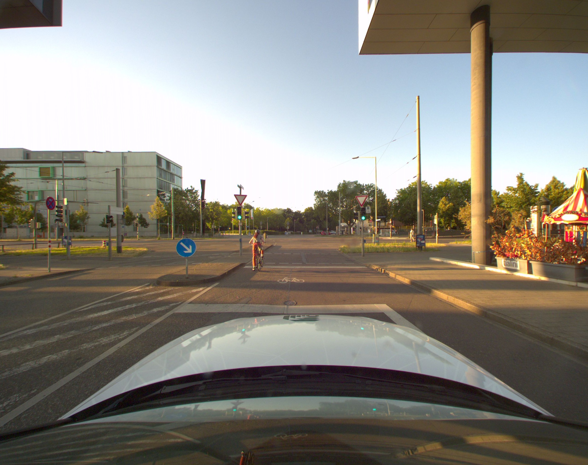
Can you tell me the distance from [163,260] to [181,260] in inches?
52.1

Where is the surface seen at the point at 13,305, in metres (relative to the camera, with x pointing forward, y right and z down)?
(5.07, -6.56, 1.69)

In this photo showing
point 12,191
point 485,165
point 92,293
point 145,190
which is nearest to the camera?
point 92,293

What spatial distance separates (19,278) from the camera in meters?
8.16

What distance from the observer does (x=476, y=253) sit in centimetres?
935

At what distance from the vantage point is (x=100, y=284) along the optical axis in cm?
706

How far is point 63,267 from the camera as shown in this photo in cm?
1152

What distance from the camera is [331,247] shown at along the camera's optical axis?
70.1ft

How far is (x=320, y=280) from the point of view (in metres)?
7.25

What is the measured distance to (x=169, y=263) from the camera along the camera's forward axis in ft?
39.3

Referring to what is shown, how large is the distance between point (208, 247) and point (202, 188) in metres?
55.9

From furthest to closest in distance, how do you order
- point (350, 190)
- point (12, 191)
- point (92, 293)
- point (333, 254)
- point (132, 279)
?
point (350, 190) → point (12, 191) → point (333, 254) → point (132, 279) → point (92, 293)

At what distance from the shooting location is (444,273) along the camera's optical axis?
753cm

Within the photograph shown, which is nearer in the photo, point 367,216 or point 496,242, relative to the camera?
point 496,242

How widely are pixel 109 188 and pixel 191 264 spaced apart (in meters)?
79.9

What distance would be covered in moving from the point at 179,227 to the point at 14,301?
240 feet

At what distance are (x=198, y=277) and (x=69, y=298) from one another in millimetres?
3034

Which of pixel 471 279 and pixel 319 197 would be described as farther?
pixel 319 197

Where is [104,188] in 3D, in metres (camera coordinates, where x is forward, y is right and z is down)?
(68.56, -60.36, -13.16)

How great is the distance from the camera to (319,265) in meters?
10.7

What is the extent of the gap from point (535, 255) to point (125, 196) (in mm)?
87986

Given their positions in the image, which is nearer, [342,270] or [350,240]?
[342,270]

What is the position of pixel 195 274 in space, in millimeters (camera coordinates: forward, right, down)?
(7315, -3399, 1418)
